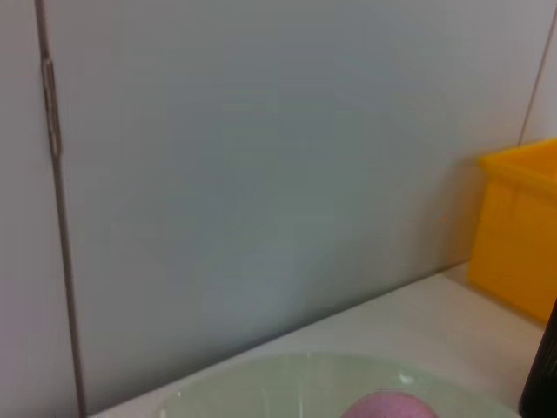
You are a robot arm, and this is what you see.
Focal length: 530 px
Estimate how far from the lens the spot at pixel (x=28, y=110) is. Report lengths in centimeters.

24.0 centimeters

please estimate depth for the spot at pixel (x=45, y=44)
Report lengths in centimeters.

23.5 centimeters

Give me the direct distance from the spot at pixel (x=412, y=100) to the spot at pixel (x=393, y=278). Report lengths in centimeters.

15.5 centimeters

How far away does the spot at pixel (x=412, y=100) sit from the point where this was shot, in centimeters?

38.4 centimeters

